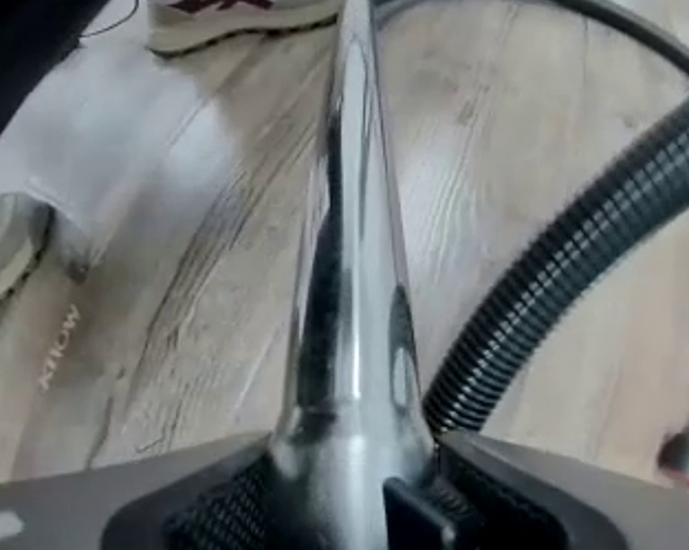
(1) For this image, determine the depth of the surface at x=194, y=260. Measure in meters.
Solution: Roughly 0.279m
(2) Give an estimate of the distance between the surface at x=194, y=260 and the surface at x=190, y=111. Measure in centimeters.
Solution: Roughly 17.8cm
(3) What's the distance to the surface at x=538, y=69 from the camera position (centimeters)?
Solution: Roughly 32.1cm
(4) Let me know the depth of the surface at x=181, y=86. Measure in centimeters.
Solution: Roughly 33.9cm
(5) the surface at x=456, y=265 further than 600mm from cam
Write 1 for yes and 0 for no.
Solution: 0
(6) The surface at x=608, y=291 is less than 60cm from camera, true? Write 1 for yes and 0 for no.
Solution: 1
